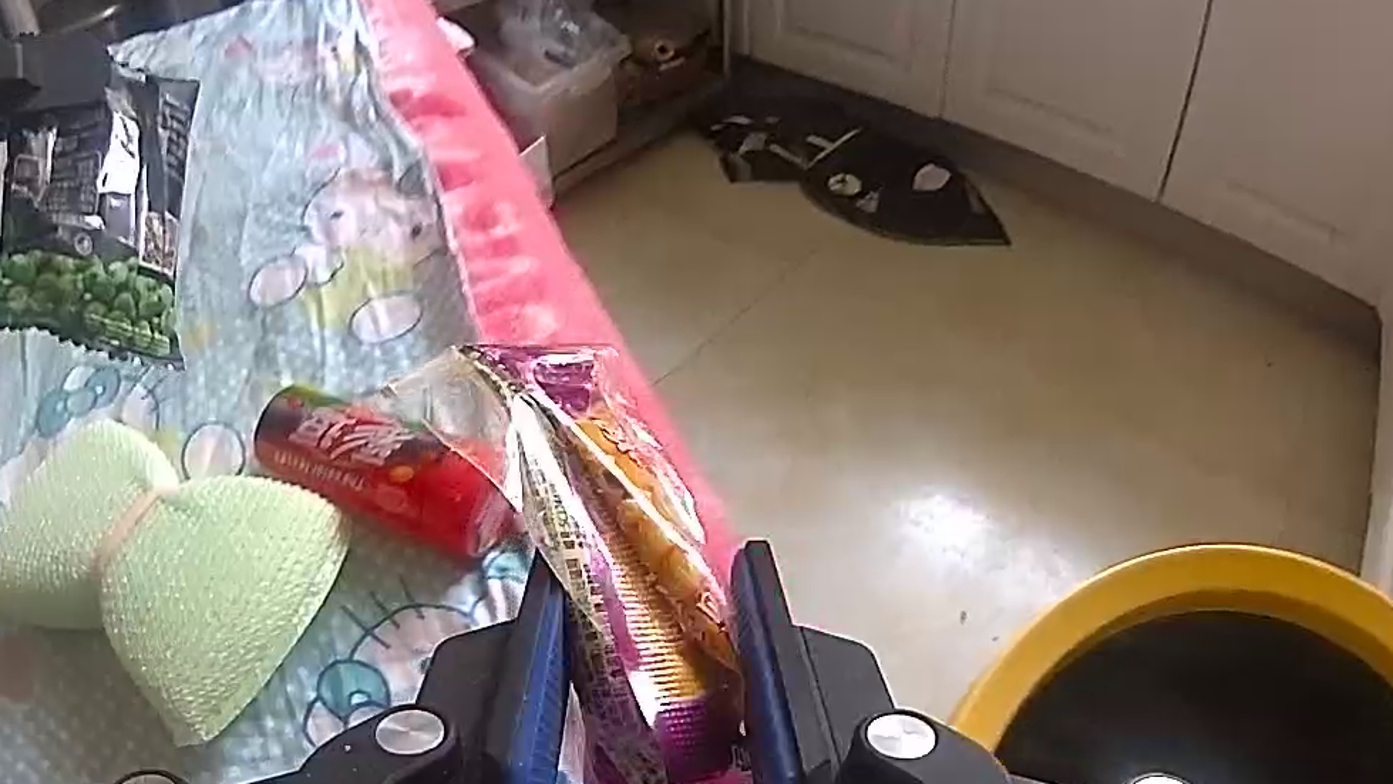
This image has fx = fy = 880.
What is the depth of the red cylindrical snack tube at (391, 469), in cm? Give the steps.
Actual size ≈ 3.3 cm
Edges: (373, 523), (409, 421)
Size in the image = √((409 − 373)² + (523 − 421)²) = 108 px
Depth = focal length × actual size / size in the image = 880 × 3.3 / 108 = 26.9 cm
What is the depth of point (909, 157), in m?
1.475
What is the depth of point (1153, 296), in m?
1.214
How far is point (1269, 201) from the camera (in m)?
1.083
